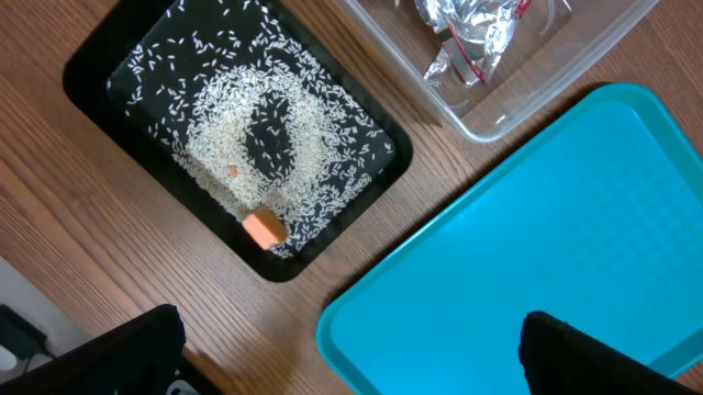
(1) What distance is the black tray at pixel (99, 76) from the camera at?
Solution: 326 millimetres
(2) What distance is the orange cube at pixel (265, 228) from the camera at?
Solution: 323 millimetres
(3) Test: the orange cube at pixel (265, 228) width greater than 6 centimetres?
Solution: no
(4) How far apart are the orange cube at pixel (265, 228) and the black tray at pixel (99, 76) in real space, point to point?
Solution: 209 millimetres
